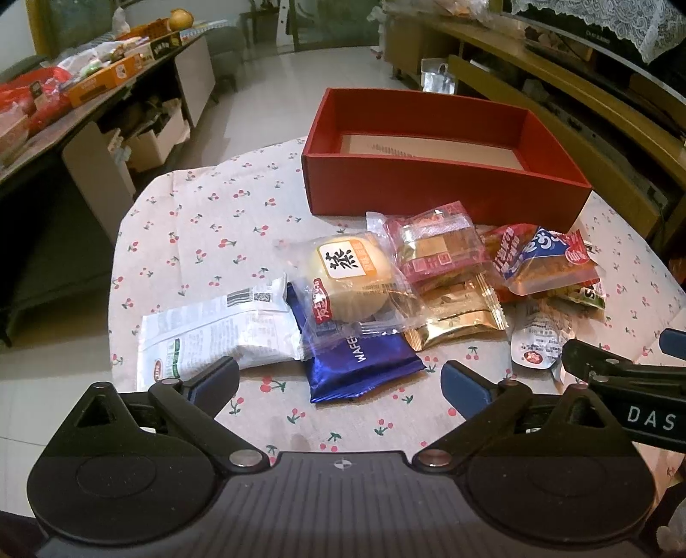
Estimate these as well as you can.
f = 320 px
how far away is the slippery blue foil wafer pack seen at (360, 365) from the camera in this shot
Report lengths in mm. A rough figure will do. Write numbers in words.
two hundred five millimetres
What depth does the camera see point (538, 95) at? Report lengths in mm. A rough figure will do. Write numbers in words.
four hundred forty-eight millimetres
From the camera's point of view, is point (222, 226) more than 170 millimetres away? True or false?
true
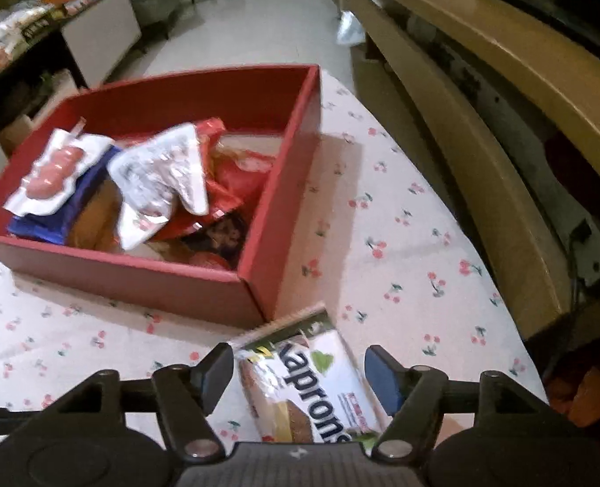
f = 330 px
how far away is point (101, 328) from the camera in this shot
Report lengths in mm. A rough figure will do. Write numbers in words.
one hundred ninety-seven millimetres
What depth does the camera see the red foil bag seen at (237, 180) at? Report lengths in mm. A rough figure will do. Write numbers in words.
two hundred sixteen millimetres
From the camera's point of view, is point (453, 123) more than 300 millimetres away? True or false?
false
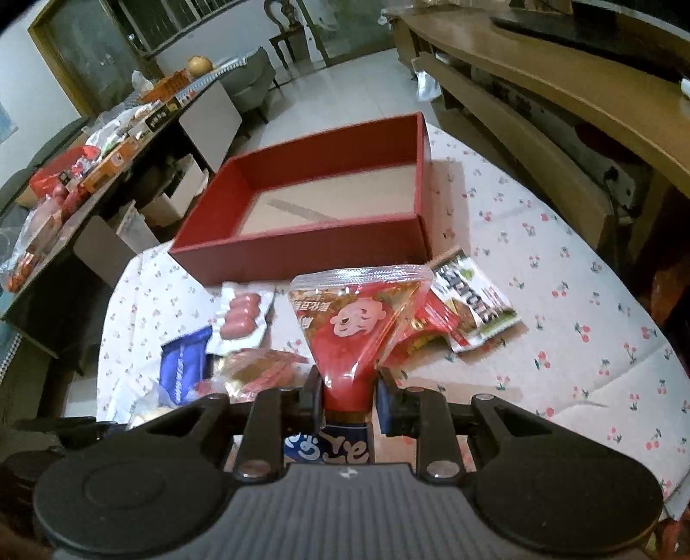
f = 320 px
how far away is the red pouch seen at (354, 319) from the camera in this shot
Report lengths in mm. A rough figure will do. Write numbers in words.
one hundred forty millimetres
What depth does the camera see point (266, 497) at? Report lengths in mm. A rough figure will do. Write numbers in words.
forty-seven millimetres
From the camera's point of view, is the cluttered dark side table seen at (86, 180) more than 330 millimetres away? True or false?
true
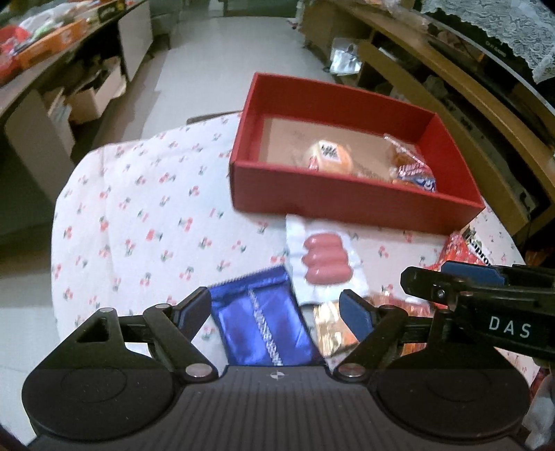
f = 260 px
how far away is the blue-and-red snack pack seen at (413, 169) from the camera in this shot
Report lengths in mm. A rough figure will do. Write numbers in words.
three hundred six millimetres
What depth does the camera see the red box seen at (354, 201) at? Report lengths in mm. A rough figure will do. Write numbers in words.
two hundred forty-one millimetres
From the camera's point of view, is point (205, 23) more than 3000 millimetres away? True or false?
false
